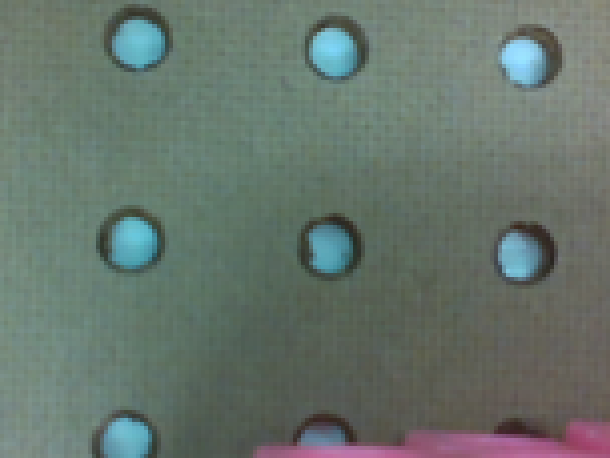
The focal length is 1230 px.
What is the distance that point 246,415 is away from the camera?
155 millimetres

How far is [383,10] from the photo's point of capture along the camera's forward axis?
0.523ft

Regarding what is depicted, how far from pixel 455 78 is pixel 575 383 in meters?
0.042

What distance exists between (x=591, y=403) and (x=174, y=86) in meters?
0.068

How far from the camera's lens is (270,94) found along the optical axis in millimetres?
157

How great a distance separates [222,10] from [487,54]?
35mm

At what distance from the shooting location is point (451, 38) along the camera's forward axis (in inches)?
6.34

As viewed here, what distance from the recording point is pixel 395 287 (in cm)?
15.9

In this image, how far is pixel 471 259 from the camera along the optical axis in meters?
0.160

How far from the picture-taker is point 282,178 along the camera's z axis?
157 mm

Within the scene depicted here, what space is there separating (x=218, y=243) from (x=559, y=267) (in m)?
0.045

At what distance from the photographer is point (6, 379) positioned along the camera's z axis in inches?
5.90

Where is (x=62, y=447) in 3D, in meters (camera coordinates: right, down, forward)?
(-0.030, 0.027, 0.151)

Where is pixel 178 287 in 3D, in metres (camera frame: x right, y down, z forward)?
(-0.016, 0.007, 0.154)

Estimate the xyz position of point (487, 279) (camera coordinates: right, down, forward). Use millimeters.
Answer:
(23, 6, 161)

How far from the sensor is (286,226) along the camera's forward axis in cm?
15.6

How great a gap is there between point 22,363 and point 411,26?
6.5 centimetres

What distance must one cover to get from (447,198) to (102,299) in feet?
0.151
